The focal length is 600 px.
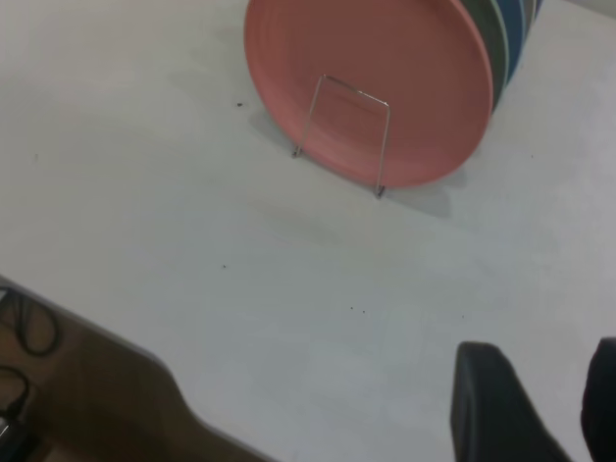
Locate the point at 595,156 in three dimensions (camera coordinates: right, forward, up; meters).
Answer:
(0.271, 0.569, 0.070)

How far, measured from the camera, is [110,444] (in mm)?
1194

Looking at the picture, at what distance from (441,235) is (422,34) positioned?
0.170 m

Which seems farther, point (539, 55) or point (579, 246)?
point (539, 55)

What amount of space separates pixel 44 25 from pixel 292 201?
31.3cm

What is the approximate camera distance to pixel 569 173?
555 mm

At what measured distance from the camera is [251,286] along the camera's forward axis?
1.526 feet

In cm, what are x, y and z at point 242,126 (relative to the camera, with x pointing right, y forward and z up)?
(-6.0, 54.8, 9.6)

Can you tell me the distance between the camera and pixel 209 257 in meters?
0.476

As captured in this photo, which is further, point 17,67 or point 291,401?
point 17,67

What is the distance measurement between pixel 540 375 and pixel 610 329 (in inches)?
2.98

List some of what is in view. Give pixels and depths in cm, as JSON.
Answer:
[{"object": "plate", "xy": [388, 56], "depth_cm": 44.2}]

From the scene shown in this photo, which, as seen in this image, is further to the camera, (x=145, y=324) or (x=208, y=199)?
(x=208, y=199)

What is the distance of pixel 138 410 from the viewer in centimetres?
123.2

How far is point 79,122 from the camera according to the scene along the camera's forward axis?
534 millimetres

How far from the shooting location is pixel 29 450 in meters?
1.177

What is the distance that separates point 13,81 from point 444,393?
0.462 meters

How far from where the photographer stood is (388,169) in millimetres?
508
